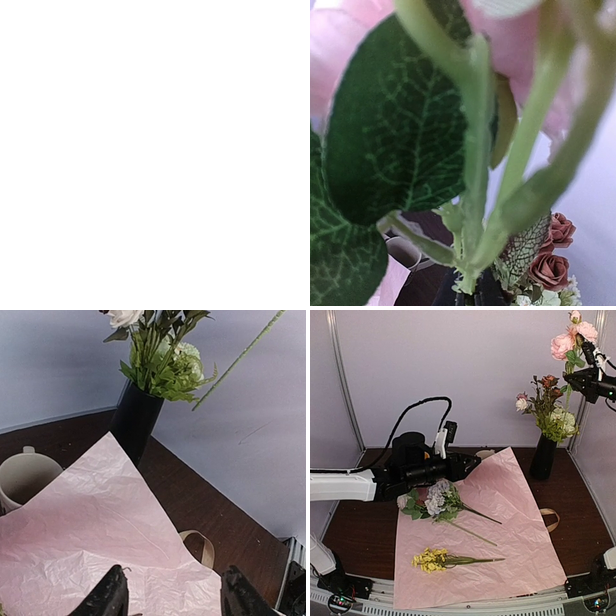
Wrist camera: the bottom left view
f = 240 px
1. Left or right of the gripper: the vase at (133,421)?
left
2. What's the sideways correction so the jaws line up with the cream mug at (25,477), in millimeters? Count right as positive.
-207
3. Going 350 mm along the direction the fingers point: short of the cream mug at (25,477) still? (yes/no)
No.
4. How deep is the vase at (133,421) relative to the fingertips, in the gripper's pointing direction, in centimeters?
36.8
